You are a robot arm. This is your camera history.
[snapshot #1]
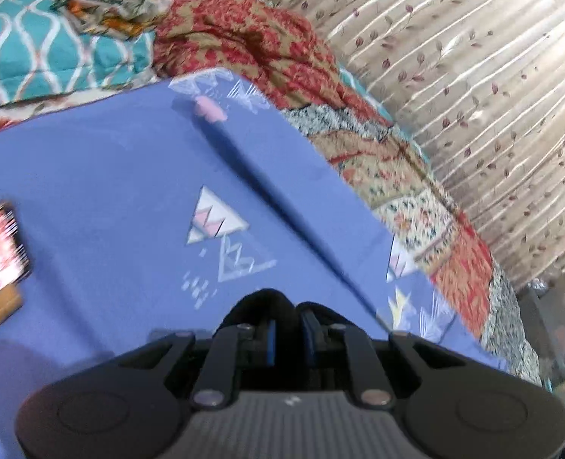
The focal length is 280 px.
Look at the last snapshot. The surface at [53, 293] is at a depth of 16.6 cm.
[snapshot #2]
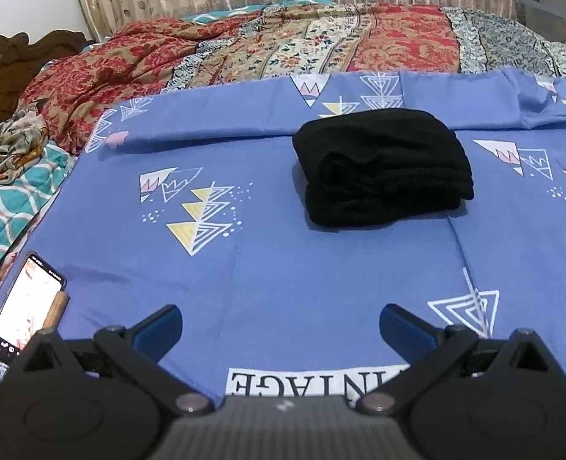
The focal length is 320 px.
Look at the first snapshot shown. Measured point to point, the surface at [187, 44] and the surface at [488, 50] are 111.0 cm apart.
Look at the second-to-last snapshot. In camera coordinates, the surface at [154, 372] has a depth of 6.3 cm.
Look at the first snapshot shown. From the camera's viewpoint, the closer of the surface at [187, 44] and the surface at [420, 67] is the surface at [187, 44].
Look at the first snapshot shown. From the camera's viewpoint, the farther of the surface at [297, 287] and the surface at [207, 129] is the surface at [207, 129].
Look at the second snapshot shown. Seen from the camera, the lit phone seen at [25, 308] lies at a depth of 30.0 cm.
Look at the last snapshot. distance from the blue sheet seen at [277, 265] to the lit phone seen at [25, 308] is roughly 33.9 cm
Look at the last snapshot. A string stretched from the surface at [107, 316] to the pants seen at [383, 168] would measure 35.0 cm.
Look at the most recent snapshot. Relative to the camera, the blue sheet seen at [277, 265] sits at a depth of 33.0 cm.
